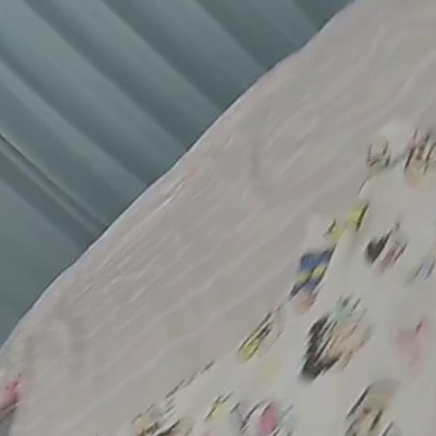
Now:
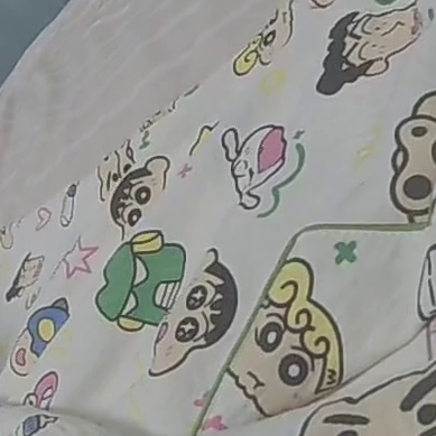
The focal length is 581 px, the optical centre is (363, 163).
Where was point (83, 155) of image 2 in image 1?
[112, 410]
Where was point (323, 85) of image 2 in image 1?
[304, 373]
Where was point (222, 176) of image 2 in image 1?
out of view
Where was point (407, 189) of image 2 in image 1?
out of view
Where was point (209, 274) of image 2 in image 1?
out of view
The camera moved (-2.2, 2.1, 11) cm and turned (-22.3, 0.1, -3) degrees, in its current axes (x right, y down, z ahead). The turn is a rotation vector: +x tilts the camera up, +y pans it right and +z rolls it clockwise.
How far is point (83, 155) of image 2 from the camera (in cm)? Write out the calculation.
Same point in image 1: (112, 410)
Lens distortion: too large to triangulate
Depth ≈ 47.0 cm
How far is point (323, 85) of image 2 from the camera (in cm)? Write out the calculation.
Same point in image 1: (304, 373)
Lens distortion: too large to triangulate
Depth ≈ 25.2 cm
